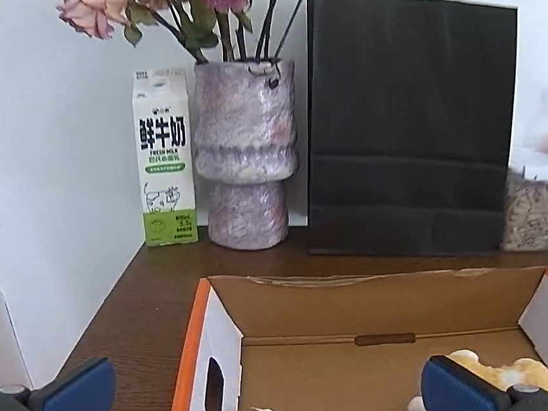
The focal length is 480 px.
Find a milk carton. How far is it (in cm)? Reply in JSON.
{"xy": [164, 163], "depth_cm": 60.5}
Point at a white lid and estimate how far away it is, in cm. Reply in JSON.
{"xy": [529, 163], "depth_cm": 55.8}
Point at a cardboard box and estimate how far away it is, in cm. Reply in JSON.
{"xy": [336, 352], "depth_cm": 42.0}
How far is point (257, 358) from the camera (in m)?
0.411
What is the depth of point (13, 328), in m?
0.859
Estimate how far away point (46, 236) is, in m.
0.774
